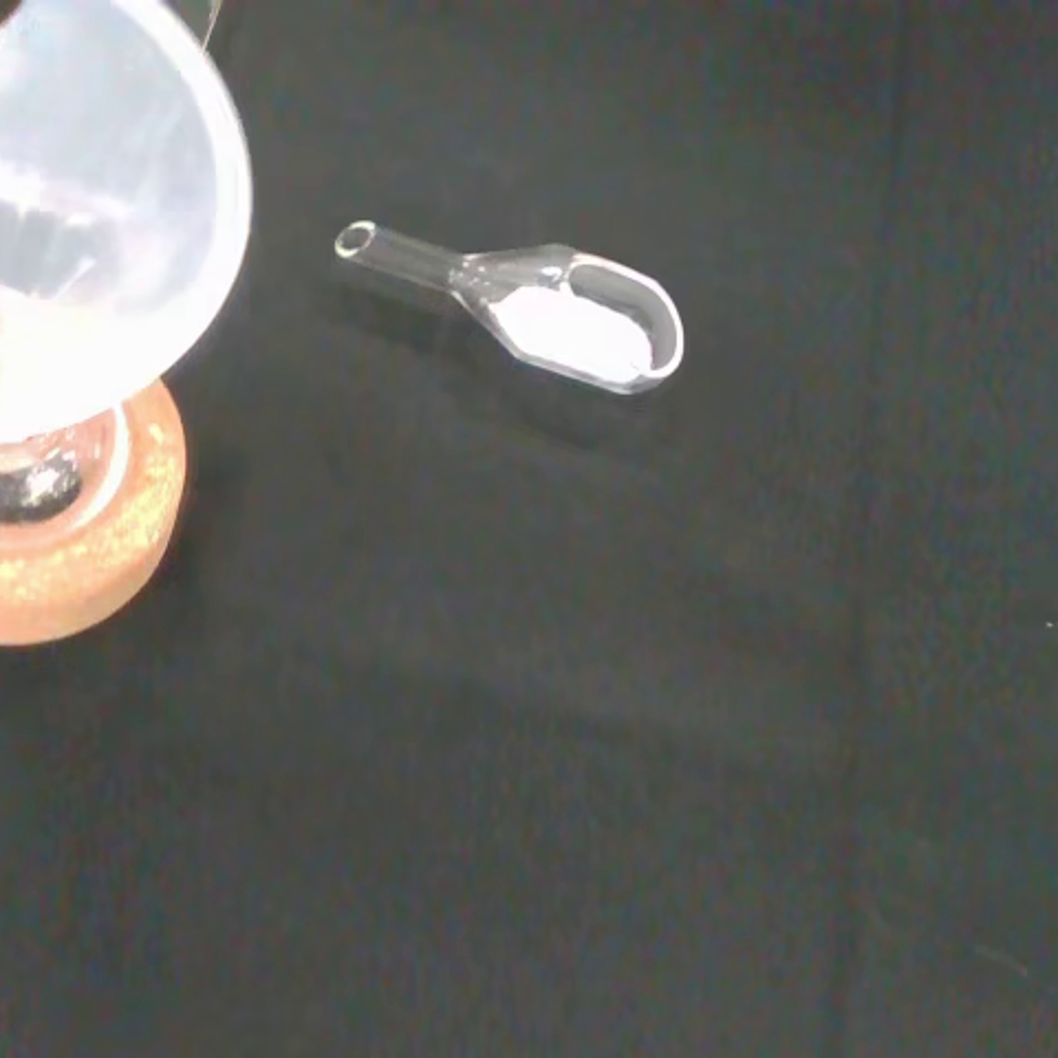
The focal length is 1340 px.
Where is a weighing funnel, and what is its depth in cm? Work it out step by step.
Pixel: (554, 314)
Edge pixels: (337, 235), (682, 350)
Size in pixels = sqrt((682 - 337)^2 + (350 - 235)^2) = 364 px
True size ≈ 10.9 cm
Distance = focal length * true size / size in pixels = 1340 * 10.9 / 364 = 40.1 cm
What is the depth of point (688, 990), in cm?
35.0
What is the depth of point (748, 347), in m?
0.430
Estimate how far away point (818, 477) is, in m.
0.420
